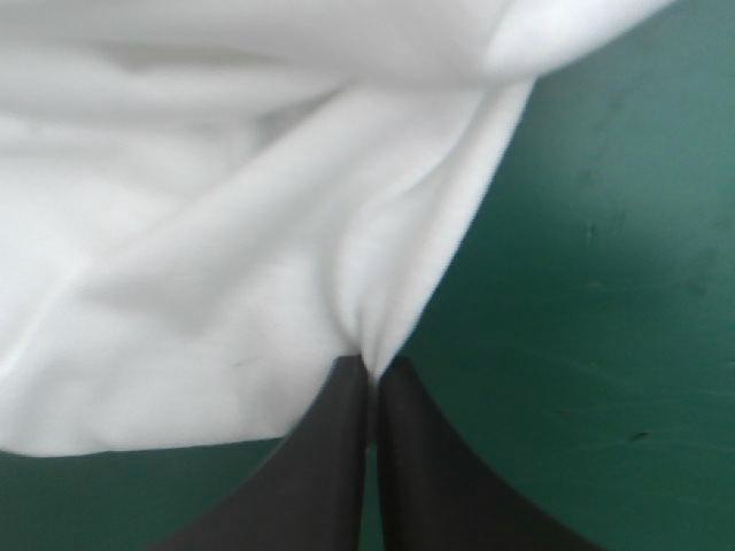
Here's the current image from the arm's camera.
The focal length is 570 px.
The segment joining the surface at (712, 239) and the T-shirt @ (231, 230) has a length of 10.4 centimeters.
The distance between the lens and the surface at (222, 417) is 14.5 centimeters.
Measured from the camera, the T-shirt @ (231, 230) is 12.6 centimeters away.
When the surface at (691, 71) and the surface at (94, 514) are compared by camera distance, the farther is the surface at (94, 514).
Of the two, the surface at (61, 497) and the surface at (62, 131), the farther is the surface at (61, 497).
Looking through the camera, the surface at (712, 239) is about 12.3 centimeters away.
